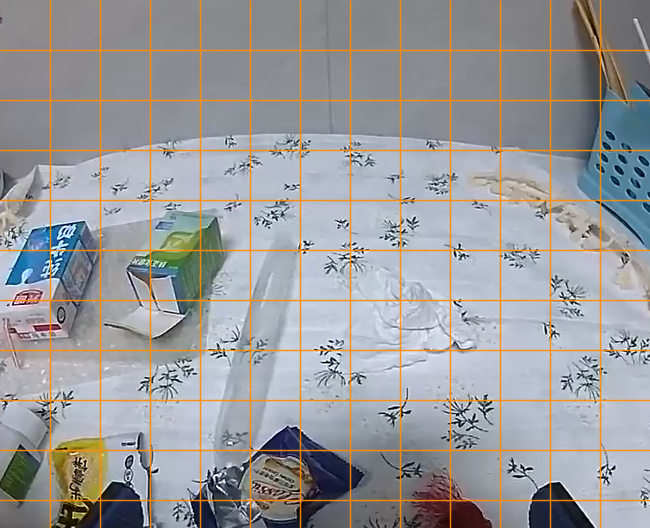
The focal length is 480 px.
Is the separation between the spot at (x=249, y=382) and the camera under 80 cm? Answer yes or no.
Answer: Yes
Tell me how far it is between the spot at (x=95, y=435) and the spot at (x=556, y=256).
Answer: 42.5 cm
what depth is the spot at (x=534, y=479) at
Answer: 27.0 cm
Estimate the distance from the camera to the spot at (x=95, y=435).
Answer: 30.8 cm
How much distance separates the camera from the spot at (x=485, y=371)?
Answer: 33.3 cm
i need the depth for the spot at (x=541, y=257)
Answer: 42.0 cm
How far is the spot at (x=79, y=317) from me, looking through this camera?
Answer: 39.2 cm
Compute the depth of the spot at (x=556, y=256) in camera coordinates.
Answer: 42.0 cm
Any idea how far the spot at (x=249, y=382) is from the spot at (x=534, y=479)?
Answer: 21.1 cm
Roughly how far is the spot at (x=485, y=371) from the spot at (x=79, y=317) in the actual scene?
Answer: 34.5 cm
